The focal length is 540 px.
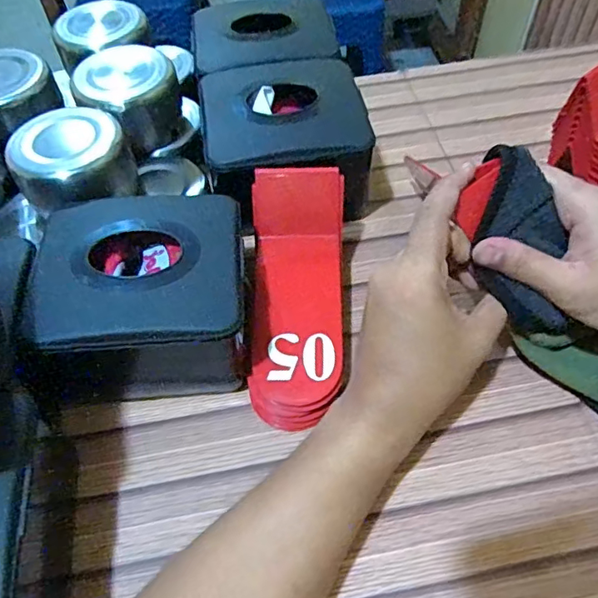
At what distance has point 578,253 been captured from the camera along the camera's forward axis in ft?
1.013

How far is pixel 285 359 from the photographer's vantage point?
35.5cm

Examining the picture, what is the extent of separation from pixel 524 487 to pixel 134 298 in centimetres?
26.6

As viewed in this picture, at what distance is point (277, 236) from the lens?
15.76 inches

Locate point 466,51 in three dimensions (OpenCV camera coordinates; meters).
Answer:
(0.507, -0.749, 1.620)

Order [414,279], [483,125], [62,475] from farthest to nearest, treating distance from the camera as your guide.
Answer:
[483,125] > [62,475] > [414,279]

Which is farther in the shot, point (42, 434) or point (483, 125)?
point (483, 125)

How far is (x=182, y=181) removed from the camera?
432mm

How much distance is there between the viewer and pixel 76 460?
1.094ft

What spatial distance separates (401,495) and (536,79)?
18.11 inches

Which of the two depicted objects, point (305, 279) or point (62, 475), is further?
point (305, 279)

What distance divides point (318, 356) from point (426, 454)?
93mm

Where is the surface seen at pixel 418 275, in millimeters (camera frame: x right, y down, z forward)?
(65, -13, 292)

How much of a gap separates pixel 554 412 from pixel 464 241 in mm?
135

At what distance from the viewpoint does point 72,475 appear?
0.329 metres

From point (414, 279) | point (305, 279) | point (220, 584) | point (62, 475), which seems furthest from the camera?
point (305, 279)

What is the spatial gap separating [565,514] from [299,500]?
0.553 ft

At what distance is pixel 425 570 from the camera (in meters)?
0.305

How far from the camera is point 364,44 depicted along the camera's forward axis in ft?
4.082

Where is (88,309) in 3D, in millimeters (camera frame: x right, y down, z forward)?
(-124, 6, 317)

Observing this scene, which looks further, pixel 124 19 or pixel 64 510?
pixel 124 19

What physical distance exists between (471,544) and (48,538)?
0.794ft

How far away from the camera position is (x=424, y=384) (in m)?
0.302
